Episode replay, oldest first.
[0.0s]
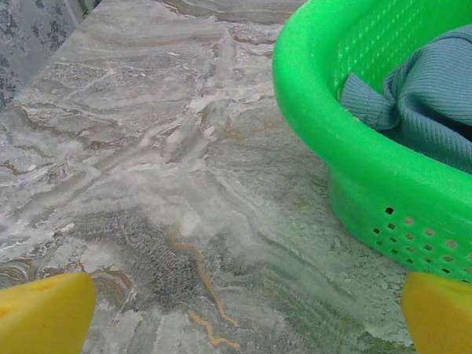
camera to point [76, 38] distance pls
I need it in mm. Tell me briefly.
323 millimetres, roughly.

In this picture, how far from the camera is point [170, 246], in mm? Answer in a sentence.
It's about 172 millimetres away.

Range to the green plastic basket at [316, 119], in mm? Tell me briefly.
Roughly 96 millimetres from the viewpoint.

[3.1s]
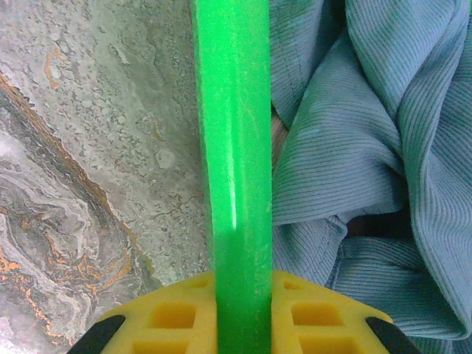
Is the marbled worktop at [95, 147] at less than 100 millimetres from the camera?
Nope

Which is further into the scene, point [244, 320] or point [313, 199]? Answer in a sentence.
Point [313, 199] sits farther back.

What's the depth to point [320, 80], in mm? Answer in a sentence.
The camera is 128 millimetres from point [320, 80].

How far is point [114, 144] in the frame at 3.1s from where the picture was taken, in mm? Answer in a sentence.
Point [114, 144] in the frame at 3.1s sits about 140 millimetres away.

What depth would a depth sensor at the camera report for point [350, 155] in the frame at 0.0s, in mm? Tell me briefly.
89 millimetres from the camera.

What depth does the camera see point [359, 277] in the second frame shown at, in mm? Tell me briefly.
Estimated at 134 millimetres.

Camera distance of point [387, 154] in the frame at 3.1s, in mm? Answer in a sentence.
It's roughly 118 millimetres from the lens.

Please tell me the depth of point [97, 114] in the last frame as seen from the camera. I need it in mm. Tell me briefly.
Approximately 134 millimetres.

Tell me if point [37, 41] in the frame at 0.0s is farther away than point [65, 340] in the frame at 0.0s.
Yep

